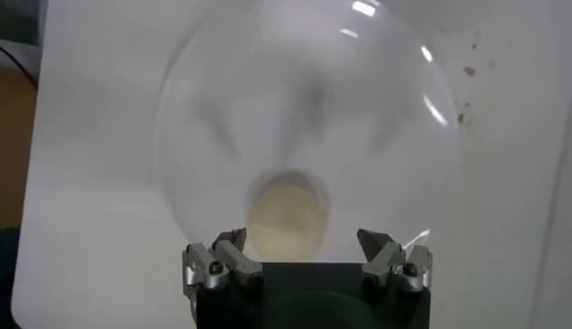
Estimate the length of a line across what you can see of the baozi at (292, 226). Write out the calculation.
Actual size ≈ 8.3 cm
Edge pixels: (248, 212), (321, 236)
Size in pixels = sqrt((321 - 248)^2 + (236 - 212)^2) = 77 px
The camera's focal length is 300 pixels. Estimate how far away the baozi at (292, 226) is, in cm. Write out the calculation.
Depth = focal length * actual size / size in pixels = 300 * 8.3 / 77 = 32.3 cm
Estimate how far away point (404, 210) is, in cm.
34.0
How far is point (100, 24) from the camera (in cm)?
27.7
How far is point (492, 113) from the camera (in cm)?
35.0
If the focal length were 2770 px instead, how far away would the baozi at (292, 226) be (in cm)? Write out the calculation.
Depth = focal length * actual size / size in pixels = 2770 * 8.3 / 77 = 298.6 cm
